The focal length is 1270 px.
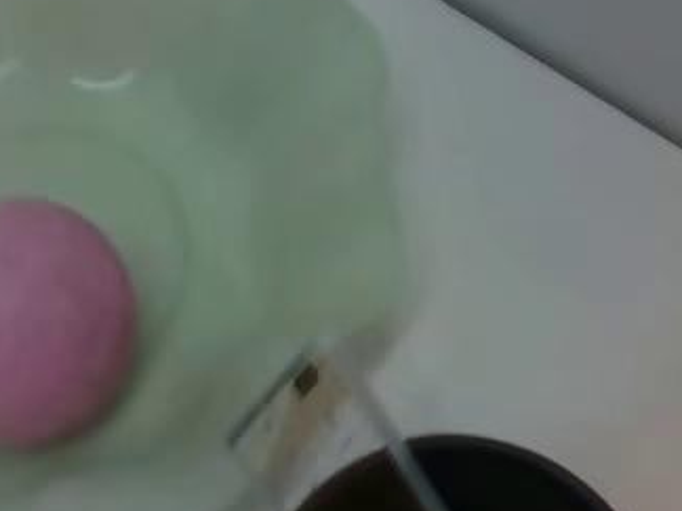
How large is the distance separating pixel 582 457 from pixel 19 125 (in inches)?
7.90

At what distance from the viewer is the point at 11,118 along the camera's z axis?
40.4 cm

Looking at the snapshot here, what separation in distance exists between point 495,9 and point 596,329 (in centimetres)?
11.2

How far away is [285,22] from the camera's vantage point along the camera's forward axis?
0.374 meters

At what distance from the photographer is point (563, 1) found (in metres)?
0.391

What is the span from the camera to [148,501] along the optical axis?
12.27 inches

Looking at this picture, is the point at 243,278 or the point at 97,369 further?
the point at 243,278

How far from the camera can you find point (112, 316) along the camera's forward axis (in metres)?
0.334

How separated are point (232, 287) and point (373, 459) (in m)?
0.136

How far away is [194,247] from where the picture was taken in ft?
1.272

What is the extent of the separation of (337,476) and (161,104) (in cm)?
18.5

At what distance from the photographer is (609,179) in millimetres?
401

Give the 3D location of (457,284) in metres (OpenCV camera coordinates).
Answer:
(0.035, 0.009, 0.385)

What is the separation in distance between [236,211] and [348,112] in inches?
2.00

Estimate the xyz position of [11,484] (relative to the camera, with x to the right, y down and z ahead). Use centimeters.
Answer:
(-9.2, 6.4, 35.5)

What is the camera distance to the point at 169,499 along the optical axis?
31.2 cm

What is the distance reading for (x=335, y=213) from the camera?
1.183 feet

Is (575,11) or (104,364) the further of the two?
(575,11)

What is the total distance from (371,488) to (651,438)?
0.139 m

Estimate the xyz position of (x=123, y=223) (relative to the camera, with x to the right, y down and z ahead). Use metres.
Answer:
(-0.067, -0.010, 0.391)

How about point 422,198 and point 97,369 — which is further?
point 422,198
